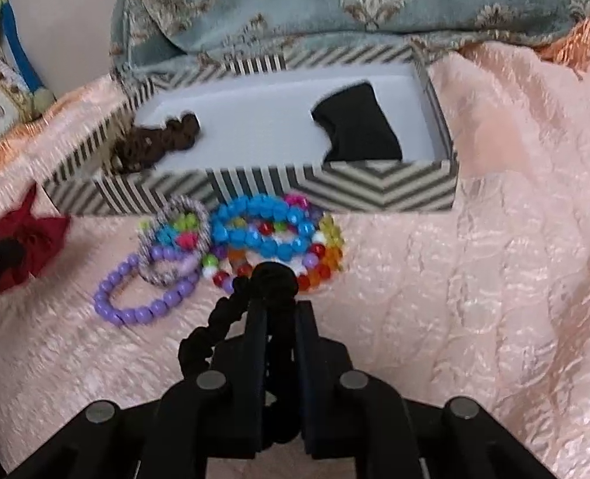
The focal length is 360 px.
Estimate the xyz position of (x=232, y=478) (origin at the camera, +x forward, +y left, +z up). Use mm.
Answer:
(117, 23, -94)

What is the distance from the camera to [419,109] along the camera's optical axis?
0.954ft

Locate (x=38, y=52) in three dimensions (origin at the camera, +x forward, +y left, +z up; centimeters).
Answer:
(65.3, 66.1, 47.7)

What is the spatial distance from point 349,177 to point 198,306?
0.108m

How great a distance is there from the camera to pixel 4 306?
8.25 inches

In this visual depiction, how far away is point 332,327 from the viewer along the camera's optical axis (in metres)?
0.160

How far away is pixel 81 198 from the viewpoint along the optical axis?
0.844ft

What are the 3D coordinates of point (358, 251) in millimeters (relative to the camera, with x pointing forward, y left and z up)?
(193, -34, -7)

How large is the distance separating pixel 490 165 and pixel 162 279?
0.721 ft

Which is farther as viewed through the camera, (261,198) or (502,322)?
(261,198)

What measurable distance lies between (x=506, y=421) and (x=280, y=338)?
96 millimetres

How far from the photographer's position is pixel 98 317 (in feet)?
0.617

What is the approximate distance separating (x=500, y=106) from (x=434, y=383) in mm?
251

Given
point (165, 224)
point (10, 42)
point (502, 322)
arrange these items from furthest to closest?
point (10, 42) → point (165, 224) → point (502, 322)

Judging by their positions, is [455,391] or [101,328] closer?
[455,391]

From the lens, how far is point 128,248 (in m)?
0.234

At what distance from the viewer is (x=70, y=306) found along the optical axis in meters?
0.199

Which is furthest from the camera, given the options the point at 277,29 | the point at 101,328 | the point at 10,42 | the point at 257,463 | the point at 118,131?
the point at 10,42

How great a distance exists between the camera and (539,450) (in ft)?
0.298

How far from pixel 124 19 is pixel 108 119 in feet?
1.007

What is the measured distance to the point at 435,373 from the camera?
0.132 metres

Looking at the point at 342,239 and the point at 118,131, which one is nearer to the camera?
the point at 342,239

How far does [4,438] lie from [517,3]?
65.1 centimetres
